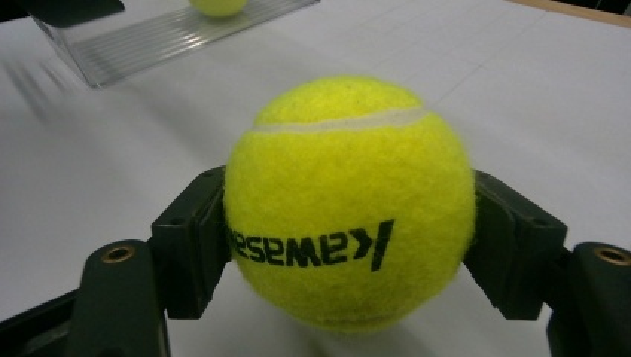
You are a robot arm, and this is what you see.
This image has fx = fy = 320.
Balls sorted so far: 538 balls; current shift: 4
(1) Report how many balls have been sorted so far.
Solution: So far, 538 balls have been sorted.
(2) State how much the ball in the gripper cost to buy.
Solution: Can't tell from the photo.
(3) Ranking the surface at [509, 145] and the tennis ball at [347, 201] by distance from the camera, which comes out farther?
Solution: the surface at [509, 145]
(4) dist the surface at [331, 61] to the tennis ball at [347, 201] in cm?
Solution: 23.1 cm
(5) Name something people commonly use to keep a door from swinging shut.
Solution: A doorstop.
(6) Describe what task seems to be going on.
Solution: Picking up a tennis ball.
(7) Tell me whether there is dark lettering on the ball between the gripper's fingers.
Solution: Yes, there is dark lettering on the ball.
